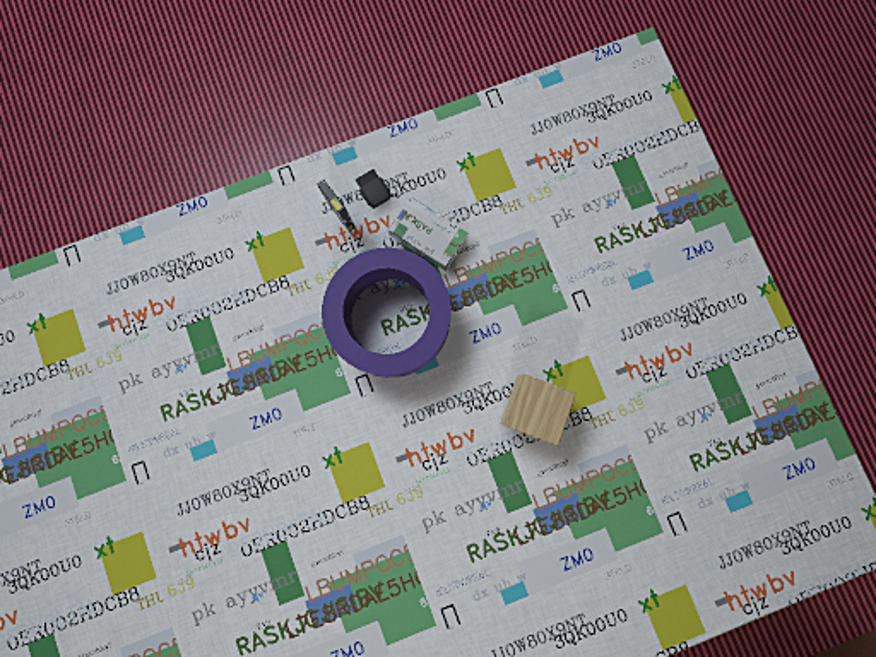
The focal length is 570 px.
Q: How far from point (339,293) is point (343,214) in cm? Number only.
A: 7.1
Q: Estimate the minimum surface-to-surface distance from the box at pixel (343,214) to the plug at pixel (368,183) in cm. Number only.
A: 2.3
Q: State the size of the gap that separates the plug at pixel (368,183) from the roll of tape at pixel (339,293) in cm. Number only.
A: 5.3
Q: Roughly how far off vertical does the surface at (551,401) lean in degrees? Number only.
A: 90
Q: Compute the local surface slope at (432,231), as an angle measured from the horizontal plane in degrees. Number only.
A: 0
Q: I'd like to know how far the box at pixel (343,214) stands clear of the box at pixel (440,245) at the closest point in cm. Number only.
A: 3.4
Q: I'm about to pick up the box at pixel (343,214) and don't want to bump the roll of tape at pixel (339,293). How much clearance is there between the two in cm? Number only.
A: 3.8
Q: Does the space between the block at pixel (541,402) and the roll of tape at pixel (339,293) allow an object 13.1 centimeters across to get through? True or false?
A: false
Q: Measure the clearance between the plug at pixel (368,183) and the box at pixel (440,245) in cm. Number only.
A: 1.9
